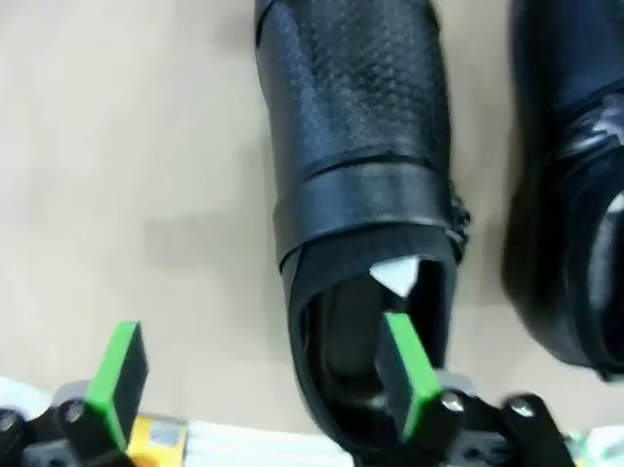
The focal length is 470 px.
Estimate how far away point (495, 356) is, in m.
0.268
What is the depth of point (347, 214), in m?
0.156
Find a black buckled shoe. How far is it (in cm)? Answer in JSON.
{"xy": [369, 217], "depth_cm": 15.4}
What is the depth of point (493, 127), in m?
0.229
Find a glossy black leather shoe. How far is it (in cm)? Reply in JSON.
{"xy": [588, 237], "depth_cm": 16.3}
